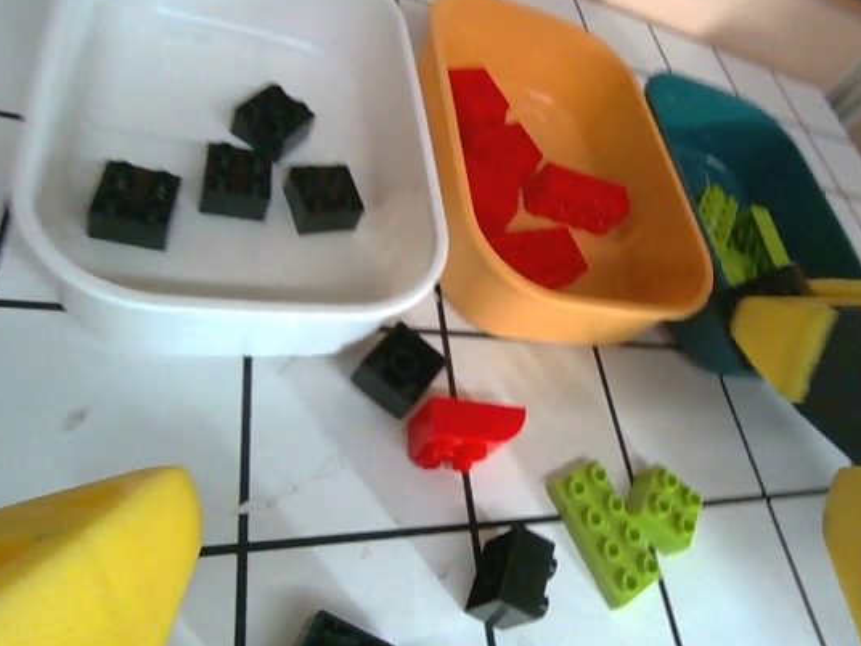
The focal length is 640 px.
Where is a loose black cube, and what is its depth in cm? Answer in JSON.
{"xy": [397, 365], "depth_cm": 29.5}
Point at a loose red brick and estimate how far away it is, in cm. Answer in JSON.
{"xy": [461, 429], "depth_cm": 27.9}
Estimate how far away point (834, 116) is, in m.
0.804
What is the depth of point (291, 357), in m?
0.295
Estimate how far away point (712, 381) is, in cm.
41.9
